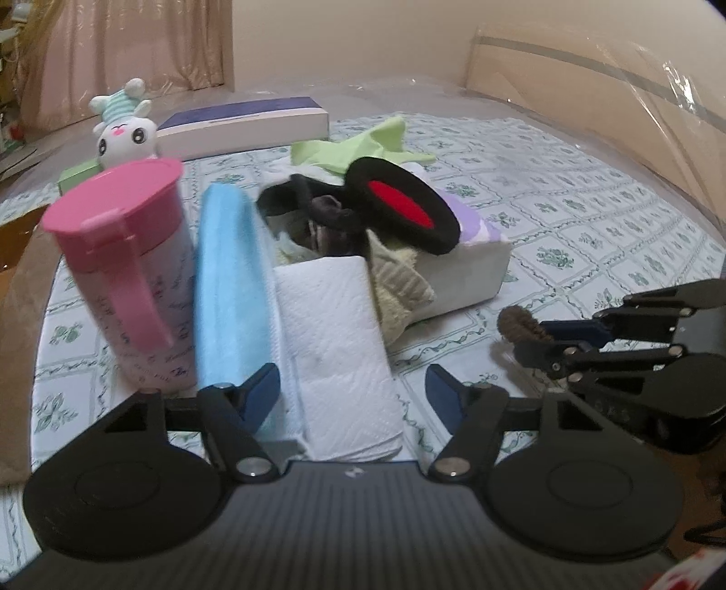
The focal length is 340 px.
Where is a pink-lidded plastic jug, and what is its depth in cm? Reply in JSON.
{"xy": [119, 228], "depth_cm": 12.3}
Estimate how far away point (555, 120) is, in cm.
115.7
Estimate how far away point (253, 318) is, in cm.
18.0
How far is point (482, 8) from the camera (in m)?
1.303
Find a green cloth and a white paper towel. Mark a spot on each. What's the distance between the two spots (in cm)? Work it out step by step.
Green cloth: pixel (384, 140), depth ≈ 29.9 cm
White paper towel: pixel (351, 410), depth ≈ 17.2 cm
Offset across the image ≈ 20.7 cm
Depth offset = 29.9 − 17.2 = 12.7 cm
Total distance = √(offset across the image² + depth offset²) = √(20.7² + 12.7²) = 24.3 cm
